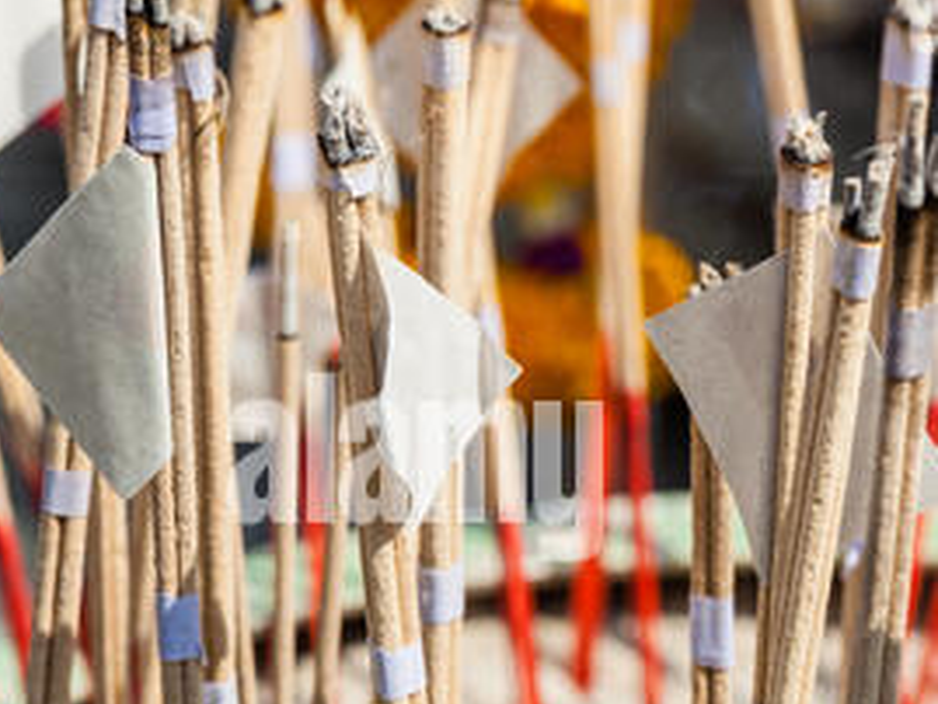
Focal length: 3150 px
[request] quick check: the spot at pixel (26, 33) or the bundle of incense sticks seen at (786, 618) closer to cam?
1) the spot at pixel (26, 33)
2) the bundle of incense sticks seen at (786, 618)
[reply] 2)
[request] what is distance of the white paper tag seen at (95, 322) to the camera
1) 47.0 centimetres
2) 103.2 centimetres
[reply] 1)
[request] Let me know whether the spot at pixel (207, 381) is farther from the camera than 30 centimetres.
1) No
2) Yes
[reply] 2)
[request] Does the spot at pixel (127, 353) lie beyond 80 centimetres of the camera?
1) No
2) Yes
[reply] 1)
[request] Find the distance between the spot at pixel (40, 284) and the camera.
1) 47.0 centimetres
2) 66.2 centimetres
3) 93.4 centimetres
[reply] 1)
